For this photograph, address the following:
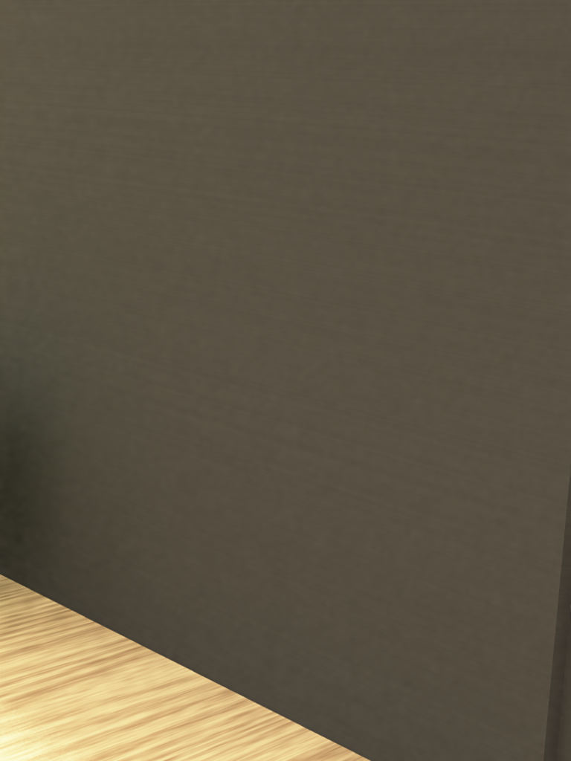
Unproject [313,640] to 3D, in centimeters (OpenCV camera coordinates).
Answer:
(0.7, 6.4, 55.6)

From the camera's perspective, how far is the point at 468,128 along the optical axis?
0.503 meters

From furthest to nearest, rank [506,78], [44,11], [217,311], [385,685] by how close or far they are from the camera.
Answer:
1. [44,11]
2. [217,311]
3. [385,685]
4. [506,78]

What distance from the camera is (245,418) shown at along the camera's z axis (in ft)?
1.917

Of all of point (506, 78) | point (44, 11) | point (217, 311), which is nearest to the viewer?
point (506, 78)

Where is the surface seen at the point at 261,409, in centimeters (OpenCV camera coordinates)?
(-0.6, 0.7, 57.8)

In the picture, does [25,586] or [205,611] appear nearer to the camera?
[205,611]

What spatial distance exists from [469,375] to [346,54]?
0.093 metres

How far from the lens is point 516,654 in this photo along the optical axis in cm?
48.7

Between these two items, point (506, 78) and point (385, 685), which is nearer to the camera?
point (506, 78)

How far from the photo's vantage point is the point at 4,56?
0.712 metres

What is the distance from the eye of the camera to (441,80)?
1.679 feet

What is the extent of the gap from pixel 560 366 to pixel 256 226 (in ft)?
0.425

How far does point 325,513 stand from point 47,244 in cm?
17.3

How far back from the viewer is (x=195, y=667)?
606 millimetres

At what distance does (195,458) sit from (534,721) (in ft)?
0.512

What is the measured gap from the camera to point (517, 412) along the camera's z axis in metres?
0.487

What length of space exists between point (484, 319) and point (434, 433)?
1.24 inches

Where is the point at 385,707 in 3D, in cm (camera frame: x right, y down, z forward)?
(2.3, 7.6, 52.9)

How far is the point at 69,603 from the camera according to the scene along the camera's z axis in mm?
671

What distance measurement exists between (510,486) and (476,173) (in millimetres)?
70

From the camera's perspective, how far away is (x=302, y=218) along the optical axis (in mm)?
561

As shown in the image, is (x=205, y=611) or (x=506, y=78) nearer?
(x=506, y=78)
